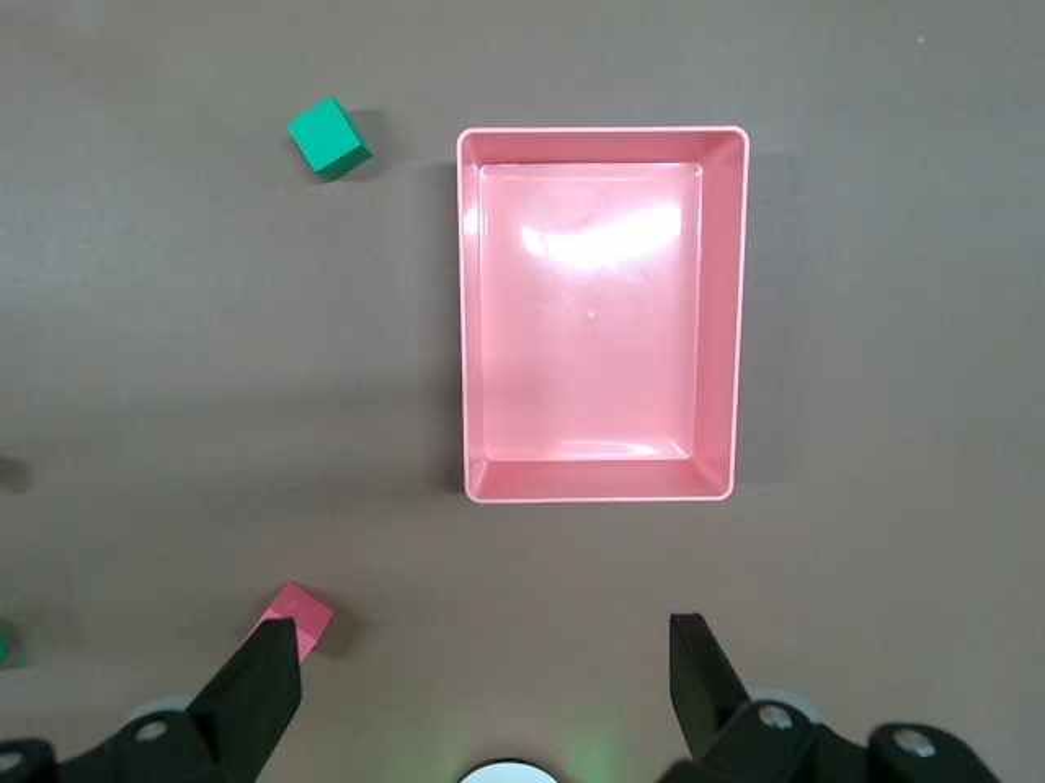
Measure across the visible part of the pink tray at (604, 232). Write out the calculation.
Actual size ≈ 32.3 cm
Edge pixels: (603, 130), (606, 500)
Size in the image = √((606 − 603)² + (500 − 130)²) = 370 px
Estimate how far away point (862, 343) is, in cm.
64.3
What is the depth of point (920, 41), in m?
0.592
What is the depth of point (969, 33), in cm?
59.1
